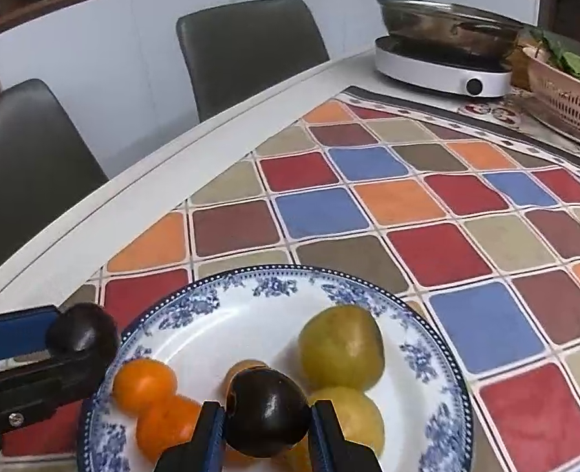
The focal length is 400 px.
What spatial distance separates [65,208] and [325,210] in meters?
0.56

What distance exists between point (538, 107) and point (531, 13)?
1188 mm

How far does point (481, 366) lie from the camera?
0.22 m

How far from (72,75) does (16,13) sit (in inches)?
8.49

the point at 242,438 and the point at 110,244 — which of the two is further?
the point at 110,244

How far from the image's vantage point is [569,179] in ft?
1.33

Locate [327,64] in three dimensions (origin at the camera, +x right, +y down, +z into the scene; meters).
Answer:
(0.078, -0.349, 0.755)

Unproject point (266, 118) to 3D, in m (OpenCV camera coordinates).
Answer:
(-0.030, -0.161, 0.527)

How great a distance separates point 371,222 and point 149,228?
195 millimetres

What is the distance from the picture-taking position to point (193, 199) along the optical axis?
0.38 m

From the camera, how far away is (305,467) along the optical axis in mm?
152

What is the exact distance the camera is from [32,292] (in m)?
0.29

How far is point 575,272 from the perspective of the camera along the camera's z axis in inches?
11.10

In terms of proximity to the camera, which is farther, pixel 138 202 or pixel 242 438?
pixel 138 202

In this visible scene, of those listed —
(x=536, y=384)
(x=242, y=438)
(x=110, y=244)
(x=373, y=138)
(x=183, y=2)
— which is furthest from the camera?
(x=183, y=2)

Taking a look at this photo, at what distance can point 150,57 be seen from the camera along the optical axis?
3.096ft

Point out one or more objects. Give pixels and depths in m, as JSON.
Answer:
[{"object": "blue-and-white plate", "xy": [222, 307], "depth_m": 0.257}, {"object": "white induction cooker", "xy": [445, 68], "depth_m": 0.547}]

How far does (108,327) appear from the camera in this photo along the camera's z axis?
13.4 cm
